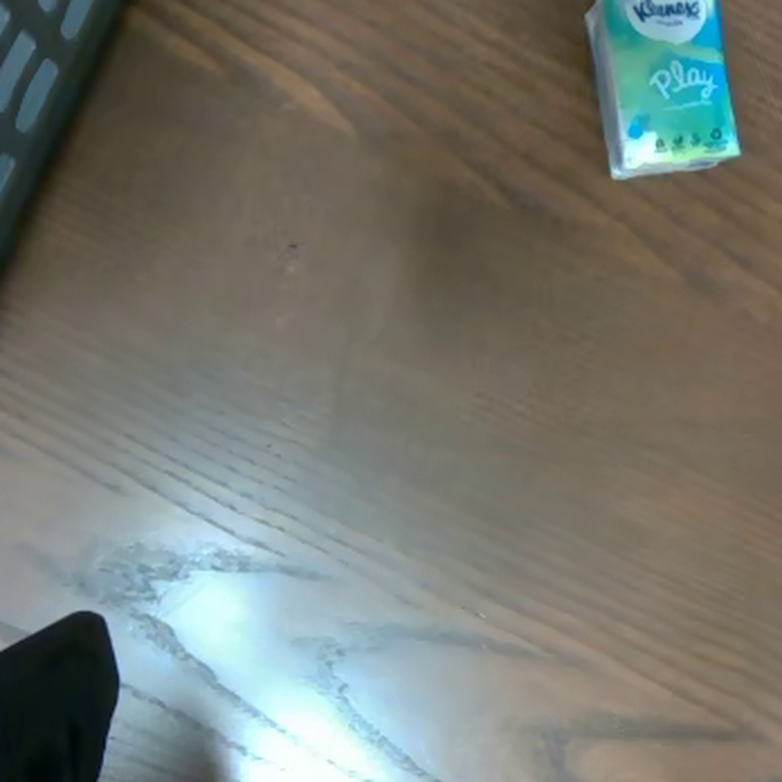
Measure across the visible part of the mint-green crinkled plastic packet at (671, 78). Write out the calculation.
Physical span ≈ 5.2 cm
Edge pixels: (598, 89), (725, 71)
Apparent span = sqrt((725 - 598)^2 + (89 - 71)^2) = 128 px
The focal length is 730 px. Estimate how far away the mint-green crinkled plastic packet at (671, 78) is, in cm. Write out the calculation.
Distance from the camera = focal length * physical span / apparent span = 730 * 5.2 / 128 = 29.7 cm
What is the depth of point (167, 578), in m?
0.314
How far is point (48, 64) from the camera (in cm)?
25.0
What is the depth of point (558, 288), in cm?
32.9
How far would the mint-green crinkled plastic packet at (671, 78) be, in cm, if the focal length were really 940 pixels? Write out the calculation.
Distance from the camera = focal length * physical span / apparent span = 940 * 5.2 / 128 = 38.2 cm
